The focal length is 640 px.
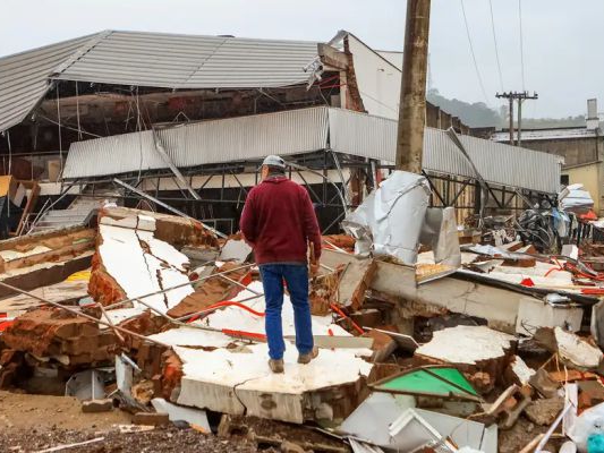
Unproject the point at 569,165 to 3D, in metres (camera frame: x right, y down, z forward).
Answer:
(18.11, -4.11, 43.89)

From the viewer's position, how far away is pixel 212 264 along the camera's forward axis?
8.51 m

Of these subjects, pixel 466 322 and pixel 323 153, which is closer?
pixel 466 322

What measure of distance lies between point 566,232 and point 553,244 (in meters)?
0.97

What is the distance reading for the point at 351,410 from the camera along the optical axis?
4.33 meters

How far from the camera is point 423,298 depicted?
21.4 feet

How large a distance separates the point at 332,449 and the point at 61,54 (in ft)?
60.2

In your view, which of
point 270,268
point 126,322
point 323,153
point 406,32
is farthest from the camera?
point 323,153

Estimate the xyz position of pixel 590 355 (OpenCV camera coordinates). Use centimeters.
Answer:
(241, 108, 542)

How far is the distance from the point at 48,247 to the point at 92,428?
5863mm

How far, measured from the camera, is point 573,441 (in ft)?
14.3

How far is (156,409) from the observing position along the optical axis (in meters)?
4.39

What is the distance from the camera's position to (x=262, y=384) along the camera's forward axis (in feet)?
13.9

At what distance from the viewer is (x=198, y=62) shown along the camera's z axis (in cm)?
1732

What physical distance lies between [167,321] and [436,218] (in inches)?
170

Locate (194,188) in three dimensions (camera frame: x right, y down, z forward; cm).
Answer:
(-295, -104, 1727)

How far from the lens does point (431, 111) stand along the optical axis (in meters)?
30.1

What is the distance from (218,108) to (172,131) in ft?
7.42

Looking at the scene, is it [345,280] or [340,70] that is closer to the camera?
[345,280]

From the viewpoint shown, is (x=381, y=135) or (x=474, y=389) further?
(x=381, y=135)

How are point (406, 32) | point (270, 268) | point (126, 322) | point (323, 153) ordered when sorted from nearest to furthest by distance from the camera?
point (270, 268), point (126, 322), point (406, 32), point (323, 153)

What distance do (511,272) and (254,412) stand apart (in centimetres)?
572

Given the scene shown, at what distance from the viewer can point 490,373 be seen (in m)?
5.21
